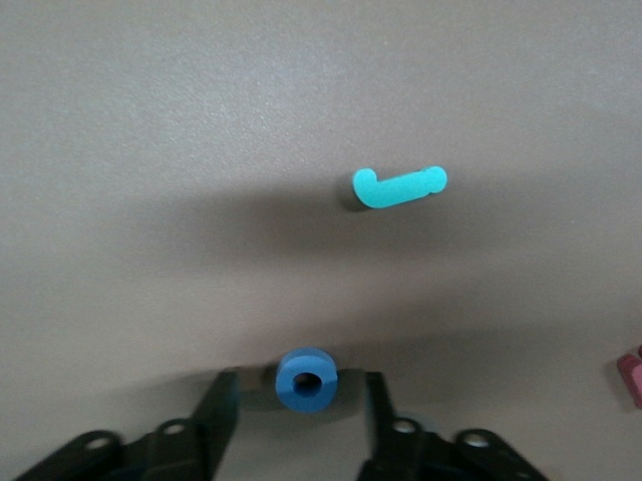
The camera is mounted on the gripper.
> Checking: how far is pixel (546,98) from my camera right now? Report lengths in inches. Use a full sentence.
The z-distance from the camera to pixel (546,98) is 5.6 inches.
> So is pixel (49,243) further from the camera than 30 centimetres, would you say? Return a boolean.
False
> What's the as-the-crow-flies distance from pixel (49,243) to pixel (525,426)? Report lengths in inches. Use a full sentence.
The real-world distance between pixel (49,243) and pixel (525,426) is approximately 8.2 inches.
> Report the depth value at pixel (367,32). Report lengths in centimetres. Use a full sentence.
The camera is separated from pixel (367,32) by 13.6 centimetres.
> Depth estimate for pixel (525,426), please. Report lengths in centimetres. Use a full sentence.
The range from the camera to pixel (525,426) is 16.9 centimetres.
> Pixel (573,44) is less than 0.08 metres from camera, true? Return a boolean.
False
